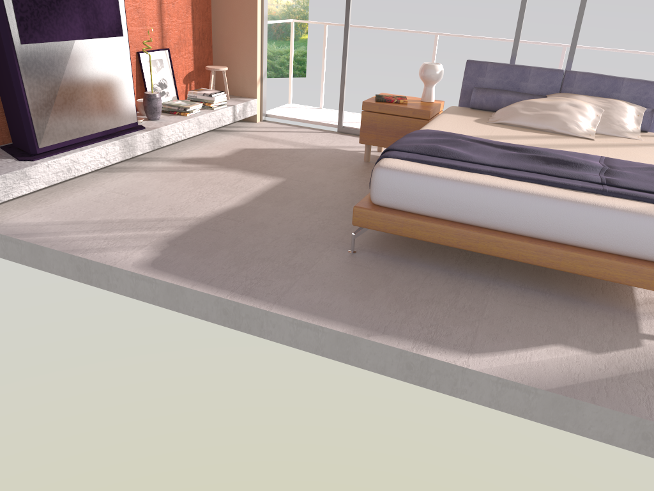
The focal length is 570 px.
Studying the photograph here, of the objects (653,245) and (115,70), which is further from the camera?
(115,70)

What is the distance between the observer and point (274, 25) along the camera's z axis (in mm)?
23276

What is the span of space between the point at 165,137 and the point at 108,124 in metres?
0.61

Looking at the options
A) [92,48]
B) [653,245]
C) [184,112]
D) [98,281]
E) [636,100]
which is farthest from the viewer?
[184,112]

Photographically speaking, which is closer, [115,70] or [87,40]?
[87,40]

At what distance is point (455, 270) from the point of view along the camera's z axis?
3400mm

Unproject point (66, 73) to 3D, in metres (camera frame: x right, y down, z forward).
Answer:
(-1.88, -1.24, 4.09)

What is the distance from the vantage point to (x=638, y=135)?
437 centimetres

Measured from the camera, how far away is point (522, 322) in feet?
9.52

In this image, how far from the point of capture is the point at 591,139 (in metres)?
4.25

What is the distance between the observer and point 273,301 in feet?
9.66

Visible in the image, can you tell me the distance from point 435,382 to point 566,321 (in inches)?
33.0

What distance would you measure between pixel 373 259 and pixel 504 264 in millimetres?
816

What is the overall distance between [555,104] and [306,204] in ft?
6.96

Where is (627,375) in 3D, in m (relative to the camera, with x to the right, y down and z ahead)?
(1.35, 0.58, 2.54)

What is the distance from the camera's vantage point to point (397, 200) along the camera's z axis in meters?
3.33

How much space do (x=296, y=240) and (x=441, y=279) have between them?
3.15 ft

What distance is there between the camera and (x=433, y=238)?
129 inches

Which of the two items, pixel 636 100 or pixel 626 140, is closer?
pixel 626 140

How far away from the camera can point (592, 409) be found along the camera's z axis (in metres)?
2.36

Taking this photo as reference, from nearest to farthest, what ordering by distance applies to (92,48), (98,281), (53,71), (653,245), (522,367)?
(522,367) < (653,245) < (98,281) < (53,71) < (92,48)

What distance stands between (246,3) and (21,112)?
3.04m

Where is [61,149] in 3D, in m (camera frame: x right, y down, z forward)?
(-1.96, -0.71, 4.19)
